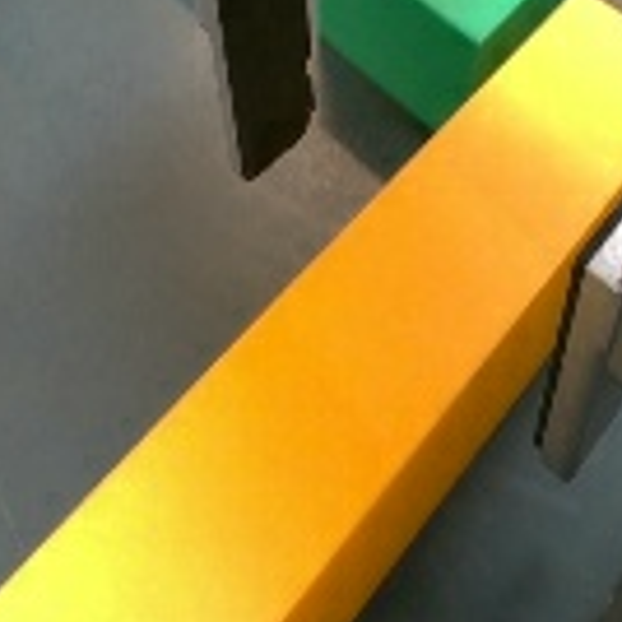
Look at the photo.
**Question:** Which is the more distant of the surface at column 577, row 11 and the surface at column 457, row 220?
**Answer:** surface at column 577, row 11

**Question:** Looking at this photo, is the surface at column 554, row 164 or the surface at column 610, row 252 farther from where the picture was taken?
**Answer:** surface at column 554, row 164

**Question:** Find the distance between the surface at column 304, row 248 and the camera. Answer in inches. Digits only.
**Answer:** 7.9

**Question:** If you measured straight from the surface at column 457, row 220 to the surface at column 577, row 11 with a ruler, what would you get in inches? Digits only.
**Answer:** 2.5

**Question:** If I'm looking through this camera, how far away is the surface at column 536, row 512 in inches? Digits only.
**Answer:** 6.4

